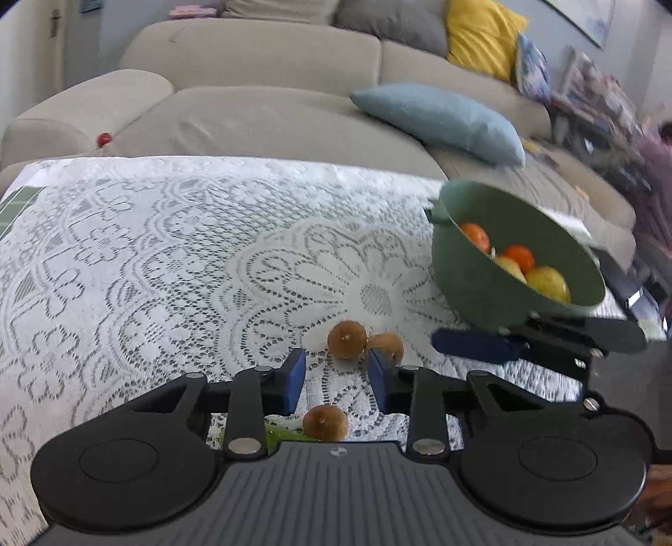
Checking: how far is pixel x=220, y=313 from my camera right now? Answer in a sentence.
In this image, the depth of pixel x=220, y=313 is roughly 0.223 meters.
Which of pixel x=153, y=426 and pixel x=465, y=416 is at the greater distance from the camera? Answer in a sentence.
Given pixel x=153, y=426 and pixel x=465, y=416, the farther one from the lens is pixel x=465, y=416.
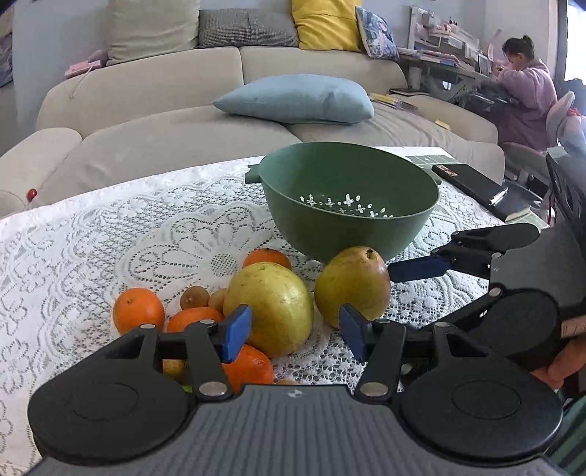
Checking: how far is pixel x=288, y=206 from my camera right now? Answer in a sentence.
In this image, the depth of pixel x=288, y=206 is roughly 0.223 meters.
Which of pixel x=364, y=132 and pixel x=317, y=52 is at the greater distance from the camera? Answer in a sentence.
Given pixel x=364, y=132 and pixel x=317, y=52, the farther one from the lens is pixel x=317, y=52.
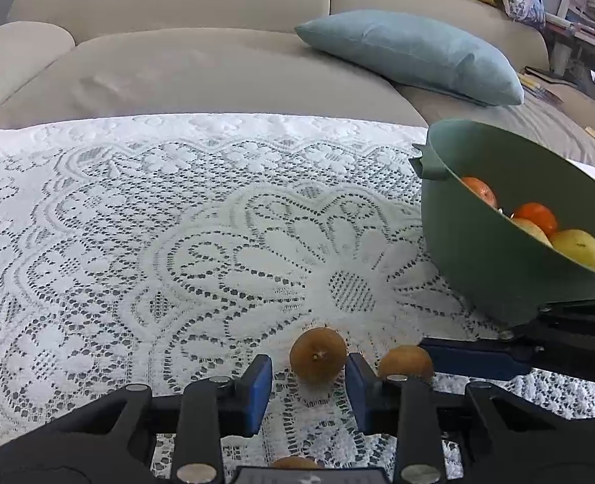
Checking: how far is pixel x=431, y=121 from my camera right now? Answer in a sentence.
In this image, the depth of pixel x=431, y=121 is roughly 0.607 meters.
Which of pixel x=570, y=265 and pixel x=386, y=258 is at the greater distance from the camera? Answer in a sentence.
Given pixel x=570, y=265 and pixel x=386, y=258, the farther one from the lens is pixel x=386, y=258.
